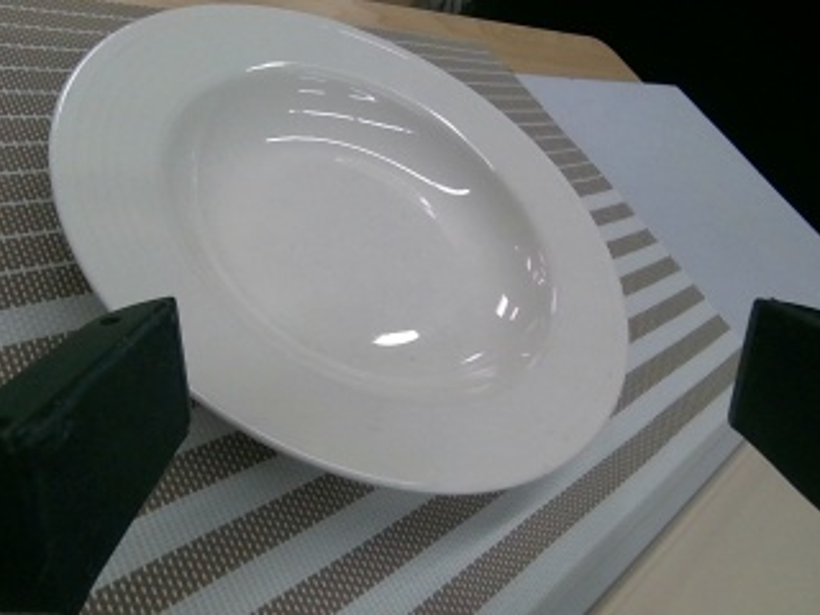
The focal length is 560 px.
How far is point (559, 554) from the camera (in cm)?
19.0
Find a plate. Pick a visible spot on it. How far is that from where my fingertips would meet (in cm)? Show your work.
Where the fingertips would meet: pixel (449, 317), depth: about 11.2 cm
Plate: pixel (298, 185), depth: about 22.4 cm
Ahead = object depth - fingertip depth = 22.4 - 11.2 = 11.2 cm
Right of the fingertips: about -5.1 cm
Down from the fingertips: about -5.1 cm
Distance = sqrt(ahead^2 + right^2 + down^2) = sqrt(11.2^2 + (-5.1)^2 + (-5.1)^2) = 13.3 cm
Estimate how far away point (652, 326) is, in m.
0.298
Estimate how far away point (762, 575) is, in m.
0.225
